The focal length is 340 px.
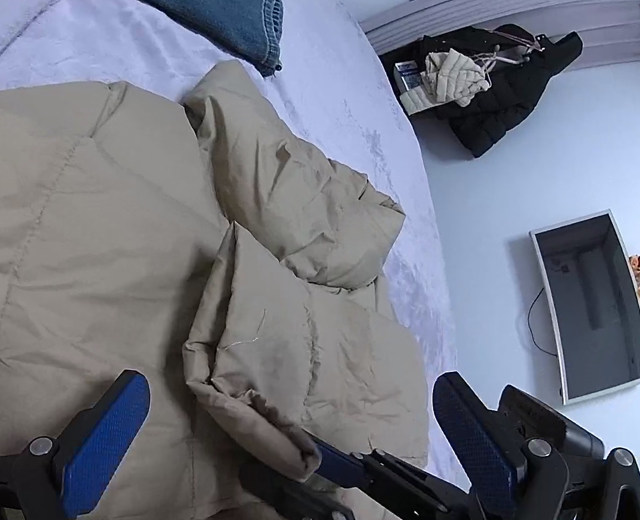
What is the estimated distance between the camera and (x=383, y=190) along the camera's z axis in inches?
26.58

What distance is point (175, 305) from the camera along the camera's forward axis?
0.501 feet

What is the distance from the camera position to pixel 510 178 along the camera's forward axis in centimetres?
155.6

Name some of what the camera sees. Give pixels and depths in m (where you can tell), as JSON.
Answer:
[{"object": "dark coat", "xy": [499, 89], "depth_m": 1.447}, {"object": "beige puffer jacket", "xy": [26, 239], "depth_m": 0.099}, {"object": "wall screen", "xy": [593, 306]}]

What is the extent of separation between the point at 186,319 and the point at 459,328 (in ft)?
4.950

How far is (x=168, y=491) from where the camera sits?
11.5 cm

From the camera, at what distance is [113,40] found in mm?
185

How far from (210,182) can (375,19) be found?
1726 millimetres

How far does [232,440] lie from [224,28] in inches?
14.47

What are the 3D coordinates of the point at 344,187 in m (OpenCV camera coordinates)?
(0.023, -0.066, 0.312)

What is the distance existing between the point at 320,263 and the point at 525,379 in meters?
1.367

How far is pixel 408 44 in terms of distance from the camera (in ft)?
4.906

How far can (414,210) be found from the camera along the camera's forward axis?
79.4cm

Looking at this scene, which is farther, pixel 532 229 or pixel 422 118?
pixel 422 118

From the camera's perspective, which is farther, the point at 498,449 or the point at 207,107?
the point at 207,107

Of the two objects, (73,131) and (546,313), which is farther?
(546,313)

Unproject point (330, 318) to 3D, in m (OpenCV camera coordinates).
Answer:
(0.008, 0.044, 0.254)

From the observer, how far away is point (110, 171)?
0.140 m
